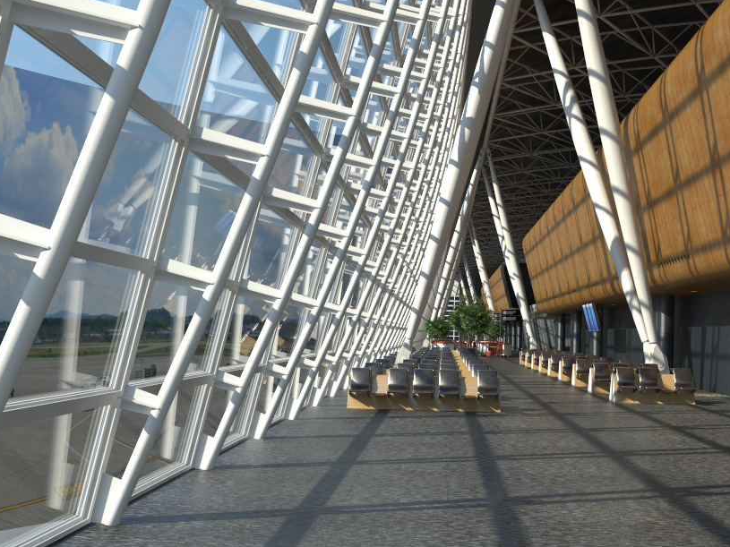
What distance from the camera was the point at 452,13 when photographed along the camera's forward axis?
57.3 feet

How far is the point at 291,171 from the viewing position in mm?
10690

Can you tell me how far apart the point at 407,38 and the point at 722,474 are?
40.0 feet

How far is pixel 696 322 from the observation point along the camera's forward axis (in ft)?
83.2

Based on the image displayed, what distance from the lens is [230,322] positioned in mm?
9261

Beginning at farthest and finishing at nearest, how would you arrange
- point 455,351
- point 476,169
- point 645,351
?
point 476,169, point 455,351, point 645,351

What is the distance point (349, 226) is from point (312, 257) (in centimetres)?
200

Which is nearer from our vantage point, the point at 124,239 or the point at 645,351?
the point at 124,239

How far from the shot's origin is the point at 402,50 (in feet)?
57.6

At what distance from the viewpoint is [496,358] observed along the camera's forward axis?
53.0 m

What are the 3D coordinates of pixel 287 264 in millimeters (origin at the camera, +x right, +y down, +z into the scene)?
(-1159, -129, 11896)

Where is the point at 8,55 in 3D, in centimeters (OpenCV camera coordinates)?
(-183, -111, 412)

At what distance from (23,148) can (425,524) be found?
14.3 feet

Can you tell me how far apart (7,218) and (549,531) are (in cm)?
486

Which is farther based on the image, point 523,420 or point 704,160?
point 704,160

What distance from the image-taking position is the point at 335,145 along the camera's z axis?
13.2 m

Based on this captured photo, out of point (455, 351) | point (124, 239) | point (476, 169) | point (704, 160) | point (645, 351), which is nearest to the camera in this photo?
point (124, 239)

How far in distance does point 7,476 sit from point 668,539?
5048 millimetres

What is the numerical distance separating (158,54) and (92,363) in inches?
92.7

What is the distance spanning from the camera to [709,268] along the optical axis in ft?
62.2

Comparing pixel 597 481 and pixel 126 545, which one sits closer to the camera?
pixel 126 545

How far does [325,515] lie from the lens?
6896mm

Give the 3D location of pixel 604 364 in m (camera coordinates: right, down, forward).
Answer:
(6.83, 2.62, 22.58)
